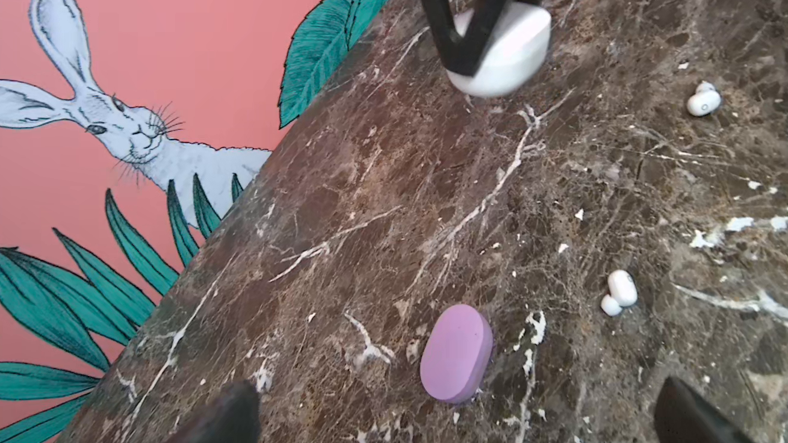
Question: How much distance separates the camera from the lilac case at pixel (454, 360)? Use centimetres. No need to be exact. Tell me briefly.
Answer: The distance between the lens and the lilac case at pixel (454, 360) is 27 centimetres.

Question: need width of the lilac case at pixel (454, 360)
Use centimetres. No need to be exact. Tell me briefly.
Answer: The true width of the lilac case at pixel (454, 360) is 4 centimetres.

